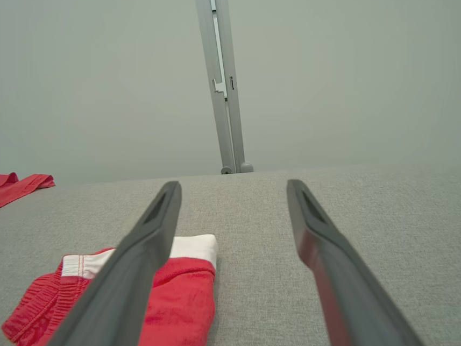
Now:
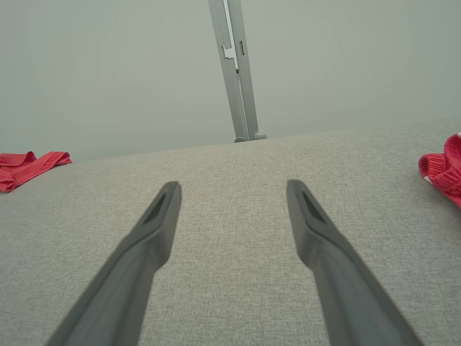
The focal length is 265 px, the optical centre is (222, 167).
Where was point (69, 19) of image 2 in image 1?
[65, 44]
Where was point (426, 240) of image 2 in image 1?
[398, 286]
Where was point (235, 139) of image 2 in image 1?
[221, 169]
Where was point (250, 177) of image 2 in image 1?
[233, 213]
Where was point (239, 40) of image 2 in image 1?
[229, 75]
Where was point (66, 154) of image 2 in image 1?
[50, 177]
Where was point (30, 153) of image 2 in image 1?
[13, 174]
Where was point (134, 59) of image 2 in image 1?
[126, 87]
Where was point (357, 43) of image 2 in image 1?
[340, 85]
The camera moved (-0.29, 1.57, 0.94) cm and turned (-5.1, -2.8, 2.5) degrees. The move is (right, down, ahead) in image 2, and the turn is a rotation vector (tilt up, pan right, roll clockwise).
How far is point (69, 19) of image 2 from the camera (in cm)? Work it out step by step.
Same point in image 1: (65, 44)
Lens distortion: too large to triangulate
Estimated depth ≈ 70.3 cm
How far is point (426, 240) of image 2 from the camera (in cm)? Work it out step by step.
Same point in image 1: (398, 286)
Lens distortion: too large to triangulate
Estimated depth ≈ 22.2 cm
